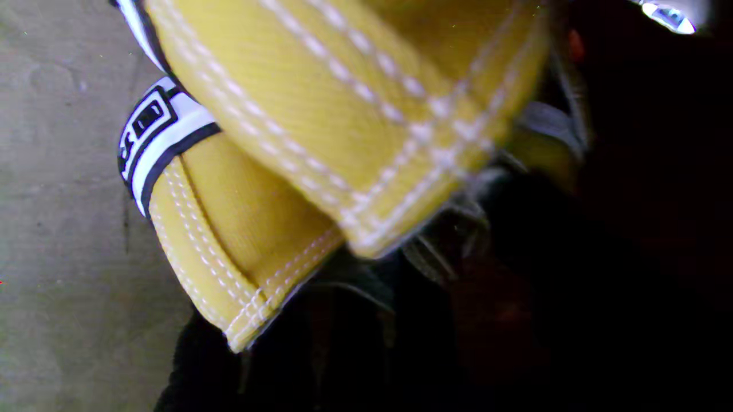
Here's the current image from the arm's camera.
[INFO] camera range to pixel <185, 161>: 78 mm
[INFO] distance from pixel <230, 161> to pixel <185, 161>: 12 mm
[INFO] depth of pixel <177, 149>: 79 mm
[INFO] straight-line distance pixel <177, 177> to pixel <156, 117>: 19 mm
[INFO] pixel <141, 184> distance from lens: 85 mm
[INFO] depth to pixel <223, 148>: 76 mm
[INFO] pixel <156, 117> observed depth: 83 mm
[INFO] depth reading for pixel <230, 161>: 76 mm
